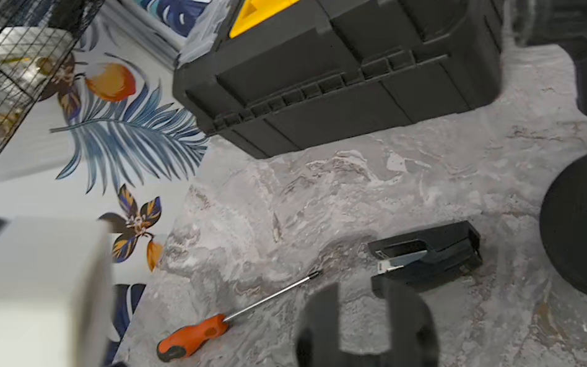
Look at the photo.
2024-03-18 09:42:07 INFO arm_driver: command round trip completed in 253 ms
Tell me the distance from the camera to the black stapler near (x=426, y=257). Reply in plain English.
The camera is 357 mm from the black stapler near (x=426, y=257).

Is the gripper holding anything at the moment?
No, it looks empty.

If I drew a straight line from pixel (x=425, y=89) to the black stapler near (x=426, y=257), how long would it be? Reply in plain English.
Approximately 163 mm.

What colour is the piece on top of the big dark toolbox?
The piece on top of the toolbox is yellow.

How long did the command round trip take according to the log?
The log says the command round trip took 253 ms.

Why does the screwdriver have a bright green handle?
It's actually orange and black.

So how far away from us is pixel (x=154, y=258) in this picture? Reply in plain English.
Roughly 839 mm.

